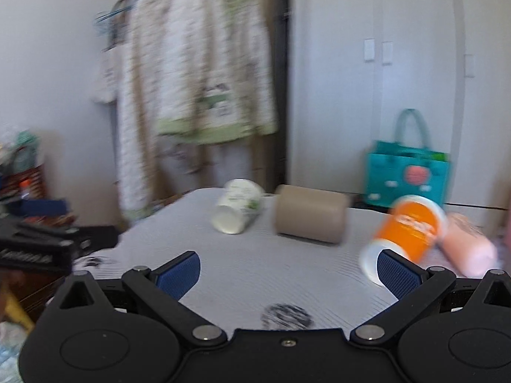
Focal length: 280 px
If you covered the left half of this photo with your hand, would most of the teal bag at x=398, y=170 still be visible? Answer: yes
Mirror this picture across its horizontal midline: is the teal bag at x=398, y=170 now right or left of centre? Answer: right
